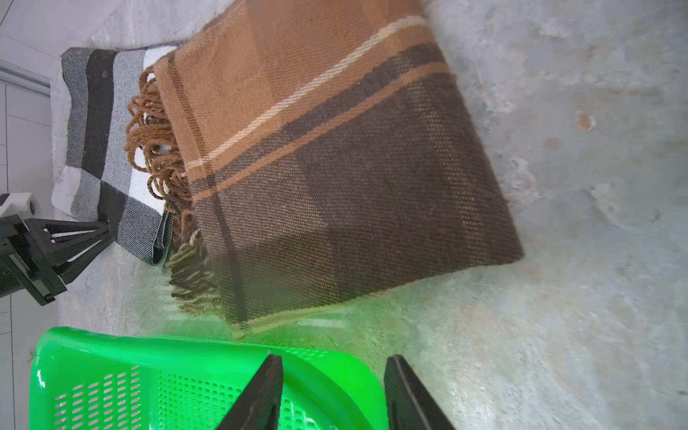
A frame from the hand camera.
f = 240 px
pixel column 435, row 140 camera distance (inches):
5
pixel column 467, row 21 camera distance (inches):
6
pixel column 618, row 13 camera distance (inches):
5
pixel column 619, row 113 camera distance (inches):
5
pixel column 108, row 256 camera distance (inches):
15
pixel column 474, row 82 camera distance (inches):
6
